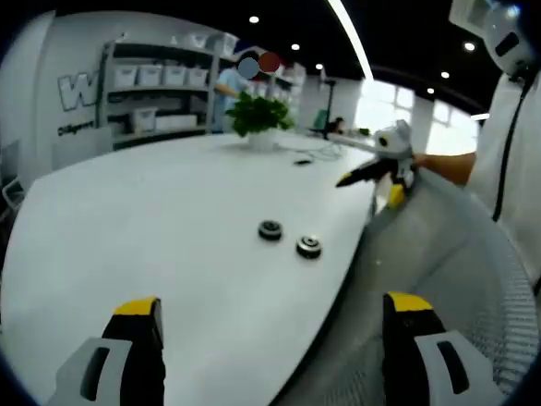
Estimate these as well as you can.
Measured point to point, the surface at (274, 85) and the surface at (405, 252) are 4.30 m apart.
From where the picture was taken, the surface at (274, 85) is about 3.67 m away.
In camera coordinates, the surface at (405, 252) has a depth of 0.23 m.
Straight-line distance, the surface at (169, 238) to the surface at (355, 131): 4.41 m.
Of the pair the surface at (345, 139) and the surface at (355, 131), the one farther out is the surface at (355, 131).
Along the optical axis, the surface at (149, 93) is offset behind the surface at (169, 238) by 1.66 m.
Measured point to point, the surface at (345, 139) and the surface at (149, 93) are 3.26 m apart.
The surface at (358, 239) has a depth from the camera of 0.37 m.
